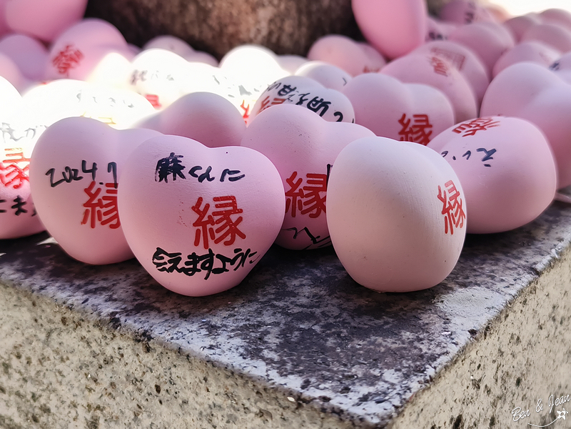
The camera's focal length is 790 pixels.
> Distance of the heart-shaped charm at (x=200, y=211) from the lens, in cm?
It's roughly 27.7 cm from the lens.
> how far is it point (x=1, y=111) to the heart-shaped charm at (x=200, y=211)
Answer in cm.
The distance is about 12.2 cm.
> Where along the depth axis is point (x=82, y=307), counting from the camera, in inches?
I'd estimate 11.4 in.
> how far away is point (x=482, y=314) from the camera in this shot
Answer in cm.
Its depth is about 28.1 cm.
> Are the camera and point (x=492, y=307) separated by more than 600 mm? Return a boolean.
false
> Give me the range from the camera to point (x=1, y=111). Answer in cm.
Close to 34.2 cm.
